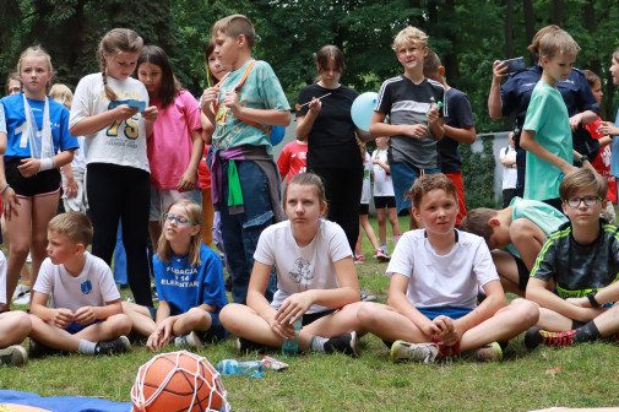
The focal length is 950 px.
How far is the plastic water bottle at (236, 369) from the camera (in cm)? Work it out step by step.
Opposite edges: (214, 366), (263, 369)
Actual size: about 23.1 cm
Size in the image = sqrt((263 - 214)^2 + (369 - 366)^2) = 49 px
Distance from the camera = focal length * actual size / size in the image = 950 * 23.1 / 49 = 447.9 cm
